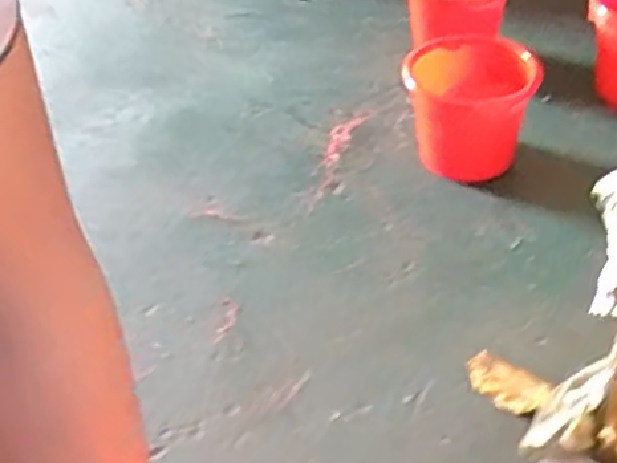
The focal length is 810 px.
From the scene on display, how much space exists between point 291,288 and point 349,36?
73.8cm

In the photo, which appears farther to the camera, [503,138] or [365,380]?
[503,138]

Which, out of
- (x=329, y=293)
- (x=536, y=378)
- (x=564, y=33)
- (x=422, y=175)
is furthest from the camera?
(x=564, y=33)

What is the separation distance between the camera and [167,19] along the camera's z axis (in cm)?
181.4

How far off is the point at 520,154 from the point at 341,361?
22.05 inches

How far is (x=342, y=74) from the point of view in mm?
1606

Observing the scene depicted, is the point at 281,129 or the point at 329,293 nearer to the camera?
the point at 329,293

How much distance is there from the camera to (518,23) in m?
2.143

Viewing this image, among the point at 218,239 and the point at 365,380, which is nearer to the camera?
the point at 365,380

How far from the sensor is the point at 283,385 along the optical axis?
1057mm

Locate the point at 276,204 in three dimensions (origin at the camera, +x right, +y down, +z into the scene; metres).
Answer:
(-0.049, -0.043, 1.316)

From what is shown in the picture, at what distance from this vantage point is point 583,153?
132.6cm

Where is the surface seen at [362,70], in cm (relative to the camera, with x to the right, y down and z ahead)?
(10.8, -31.9, 160.1)

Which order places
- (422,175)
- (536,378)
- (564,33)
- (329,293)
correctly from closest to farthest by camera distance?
(536,378)
(329,293)
(422,175)
(564,33)

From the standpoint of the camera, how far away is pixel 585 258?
1143mm

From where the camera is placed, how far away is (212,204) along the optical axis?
1.320 m

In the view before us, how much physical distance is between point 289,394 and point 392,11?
0.998m

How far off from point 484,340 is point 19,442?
0.798 meters

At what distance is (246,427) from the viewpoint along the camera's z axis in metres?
1.028

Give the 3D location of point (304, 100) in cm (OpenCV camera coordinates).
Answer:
(-0.7, -24.6, 152.1)

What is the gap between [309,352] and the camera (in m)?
1.088

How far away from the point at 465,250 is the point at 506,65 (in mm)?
307

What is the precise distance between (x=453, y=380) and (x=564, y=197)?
1.523ft
